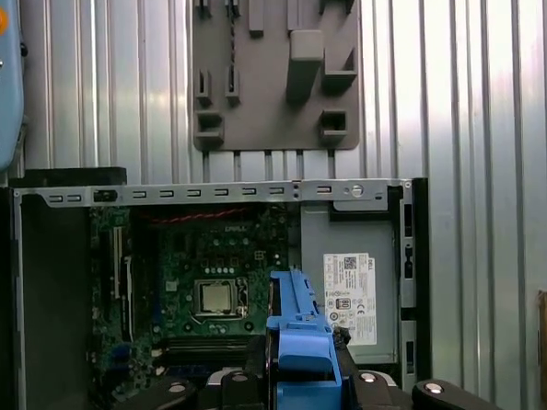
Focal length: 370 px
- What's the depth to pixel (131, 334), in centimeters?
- 37.6 cm.
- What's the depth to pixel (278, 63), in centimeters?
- 45.5 cm.
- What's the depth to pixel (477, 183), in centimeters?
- 45.9 cm.
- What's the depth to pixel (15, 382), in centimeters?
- 29.3 cm.
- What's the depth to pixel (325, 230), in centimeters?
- 30.4 cm.
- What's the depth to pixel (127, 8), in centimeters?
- 46.7 cm.
